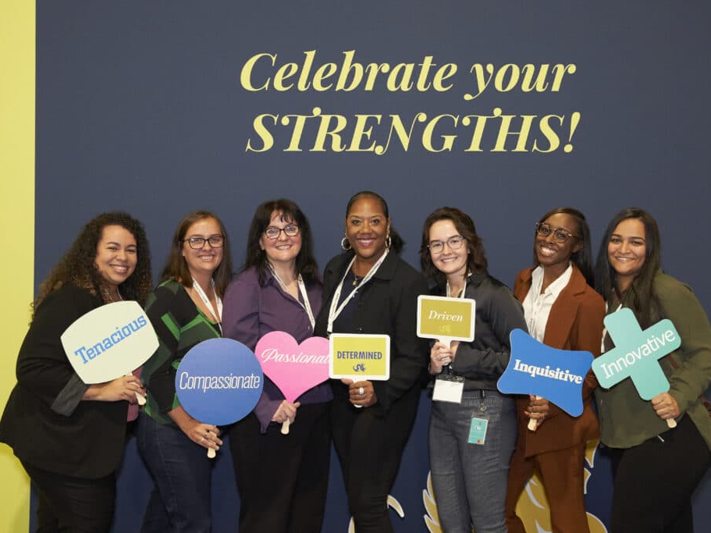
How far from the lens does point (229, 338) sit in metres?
2.49

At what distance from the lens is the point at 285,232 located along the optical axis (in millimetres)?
2609

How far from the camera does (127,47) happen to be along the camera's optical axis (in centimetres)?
334

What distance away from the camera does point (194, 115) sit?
3324 mm

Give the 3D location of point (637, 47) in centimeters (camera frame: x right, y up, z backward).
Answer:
(146, 113, -322)

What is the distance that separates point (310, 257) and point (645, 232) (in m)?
1.37

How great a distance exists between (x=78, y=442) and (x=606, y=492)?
251 cm

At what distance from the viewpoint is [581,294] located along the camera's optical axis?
8.12ft

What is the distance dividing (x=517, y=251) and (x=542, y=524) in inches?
55.1

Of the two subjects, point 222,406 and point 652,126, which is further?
point 652,126

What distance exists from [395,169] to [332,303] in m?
1.01

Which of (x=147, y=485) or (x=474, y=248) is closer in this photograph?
(x=474, y=248)

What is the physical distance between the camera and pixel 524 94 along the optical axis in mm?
3246

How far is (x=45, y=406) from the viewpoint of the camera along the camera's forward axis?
7.74 ft

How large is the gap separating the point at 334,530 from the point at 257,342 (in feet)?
4.51

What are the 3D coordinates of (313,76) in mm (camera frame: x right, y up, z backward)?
(-223, 1006, -3304)

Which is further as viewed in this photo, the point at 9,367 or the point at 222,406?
the point at 9,367

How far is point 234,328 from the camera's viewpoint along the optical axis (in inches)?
98.4

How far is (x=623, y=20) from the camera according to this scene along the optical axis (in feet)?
10.6

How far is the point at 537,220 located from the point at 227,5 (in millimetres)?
1994

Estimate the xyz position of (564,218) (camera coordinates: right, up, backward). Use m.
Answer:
(0.87, 0.20, -2.60)
